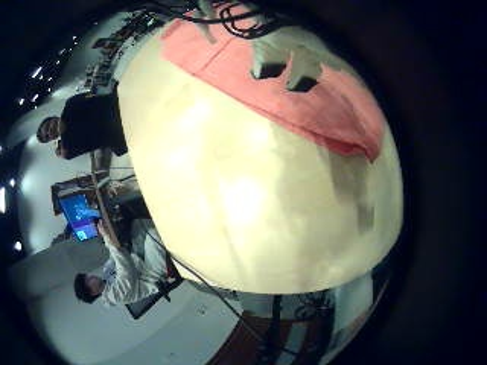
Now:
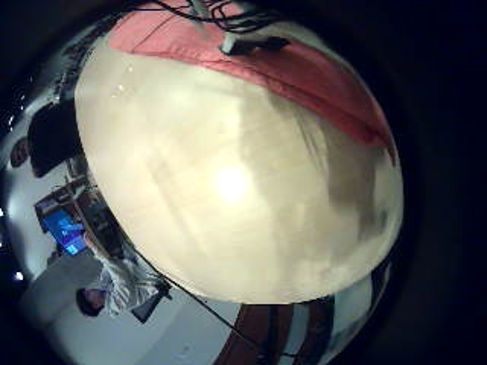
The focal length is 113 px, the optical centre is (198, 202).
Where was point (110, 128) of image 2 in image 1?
[166, 127]
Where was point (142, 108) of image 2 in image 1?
[199, 119]
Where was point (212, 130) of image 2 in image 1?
[243, 139]
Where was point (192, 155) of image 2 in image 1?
[230, 152]
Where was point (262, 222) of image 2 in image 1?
[270, 197]
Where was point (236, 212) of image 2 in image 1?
[253, 189]
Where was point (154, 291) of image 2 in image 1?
[154, 289]
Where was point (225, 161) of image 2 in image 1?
[249, 157]
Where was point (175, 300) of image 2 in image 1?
[174, 302]
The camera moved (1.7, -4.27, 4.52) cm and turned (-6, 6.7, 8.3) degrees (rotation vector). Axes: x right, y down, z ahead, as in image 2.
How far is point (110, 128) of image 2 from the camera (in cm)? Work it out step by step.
Match in image 1: (166, 127)
Lens distortion: too large to triangulate
Depth ≈ 10.3 cm
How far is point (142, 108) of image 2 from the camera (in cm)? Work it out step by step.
Match in image 1: (199, 119)
Lens distortion: too large to triangulate
Depth ≈ 7.3 cm
